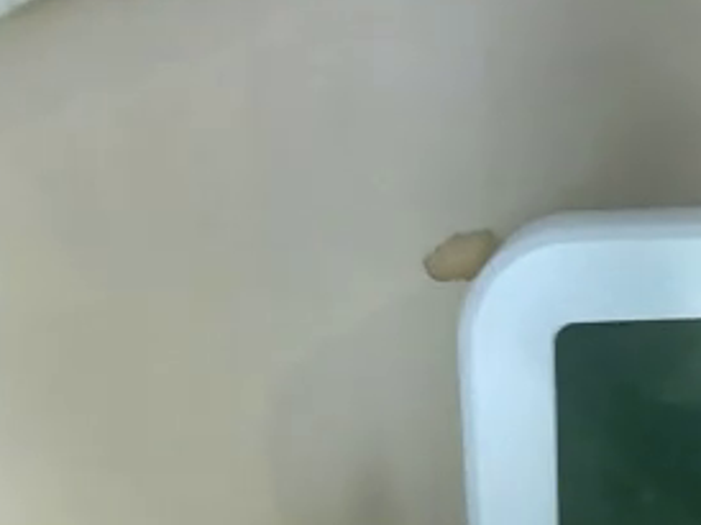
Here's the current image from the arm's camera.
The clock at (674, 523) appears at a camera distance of 5.6 inches.
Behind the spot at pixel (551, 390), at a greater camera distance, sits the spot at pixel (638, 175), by 1.4 inches.
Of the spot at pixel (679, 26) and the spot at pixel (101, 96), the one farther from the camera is the spot at pixel (101, 96).
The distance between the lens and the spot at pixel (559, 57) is 7.0 inches.
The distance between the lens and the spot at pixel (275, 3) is 7.4 inches.
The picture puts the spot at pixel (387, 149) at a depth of 7.4 inches.
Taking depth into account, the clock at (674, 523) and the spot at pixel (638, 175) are 2.8 inches apart.
